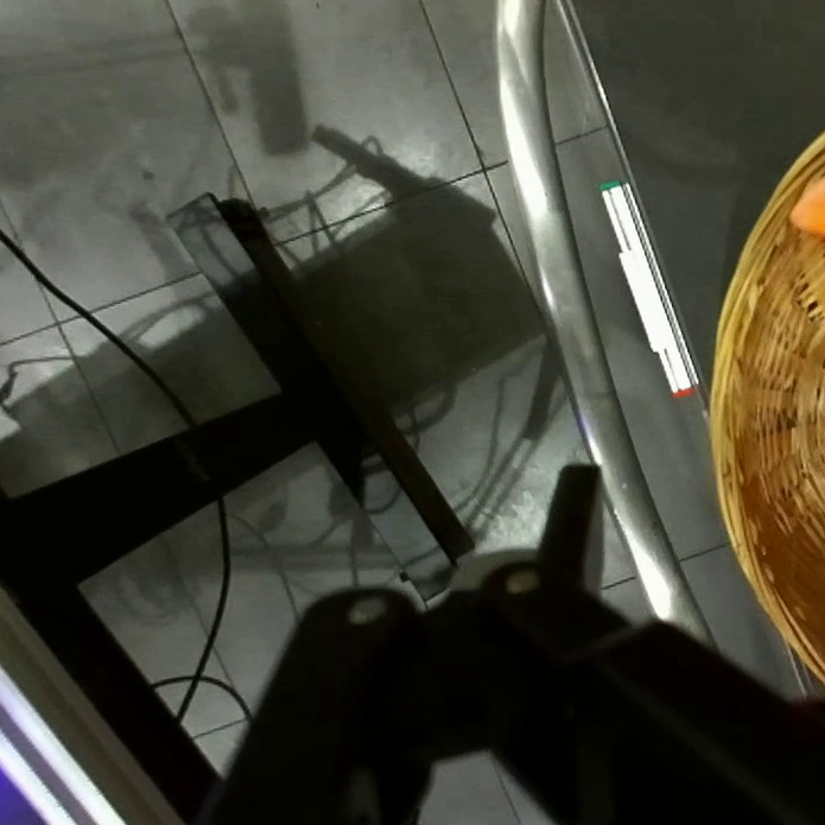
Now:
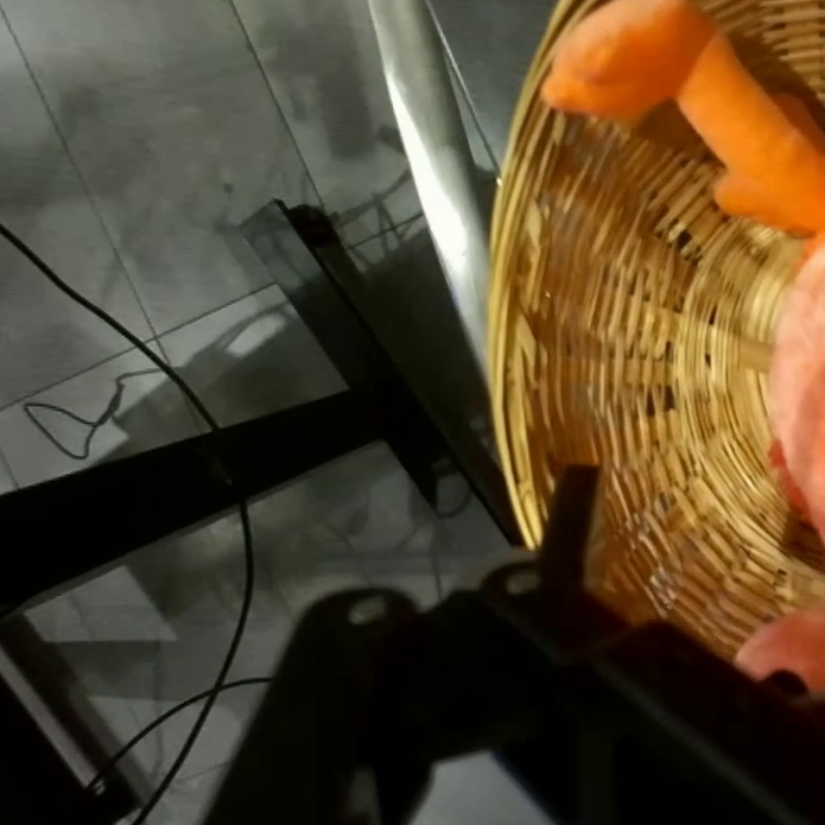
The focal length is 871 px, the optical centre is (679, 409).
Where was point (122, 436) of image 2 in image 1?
[13, 426]
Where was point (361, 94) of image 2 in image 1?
[299, 92]
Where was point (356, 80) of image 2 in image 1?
[293, 78]
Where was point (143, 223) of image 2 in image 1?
[48, 204]
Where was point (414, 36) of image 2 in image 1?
[539, 114]
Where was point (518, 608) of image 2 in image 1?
on the gripper
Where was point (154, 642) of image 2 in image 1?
hidden
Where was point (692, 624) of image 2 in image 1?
[817, 585]
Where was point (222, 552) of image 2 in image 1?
hidden
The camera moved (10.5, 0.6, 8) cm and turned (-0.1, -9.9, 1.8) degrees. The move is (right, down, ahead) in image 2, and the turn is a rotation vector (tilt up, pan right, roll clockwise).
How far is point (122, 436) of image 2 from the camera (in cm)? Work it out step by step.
Match in image 1: (13, 426)
Lens distortion: small
With the camera's turn undone = (13, 426) rotated by (0.1, 9.9, -1.8) degrees = (226, 439)
Disparity in x = 226 - 122 = 104 px
Pixels from centre = 226 - 679 = -453 px
Depth = (focal length * move right - pixels from centre * move ahead) / disparity = (871 * 10.5 - (-453) * 8) / 104 = (9145.5 - (-3624)) / 104 = 12769.5 / 104 = 122.8 cm
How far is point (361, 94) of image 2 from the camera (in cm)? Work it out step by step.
Match in image 1: (299, 92)
Lens distortion: small
With the camera's turn undone = (299, 92) rotated by (0.1, 9.9, -1.8) degrees = (458, 118)
Disparity in x = 458 - 361 = 97 px
Pixels from centre = 458 - 679 = -221 px
Depth = (focal length * move right - pixels from centre * move ahead) / disparity = (871 * 10.5 - (-221) * 8) / 97 = (9145.5 - (-1768)) / 97 = 10913.5 / 97 = 112.5 cm
